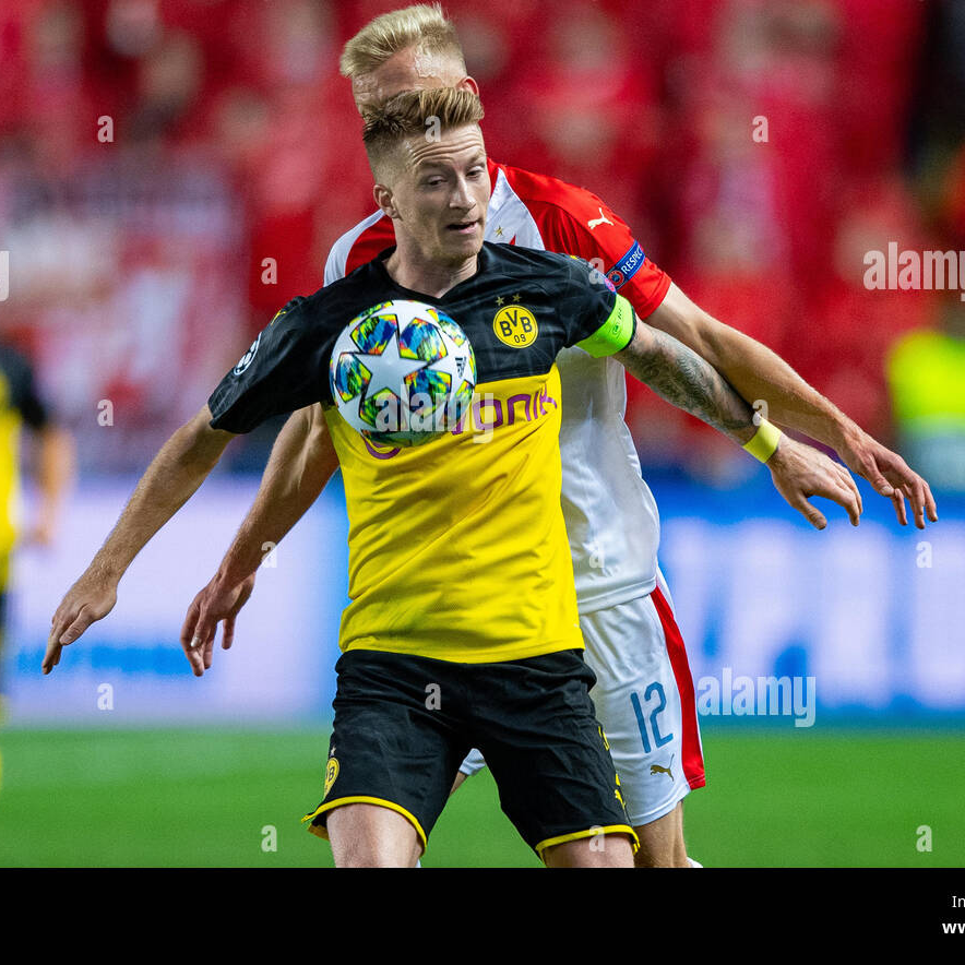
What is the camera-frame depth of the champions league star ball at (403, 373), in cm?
657.8
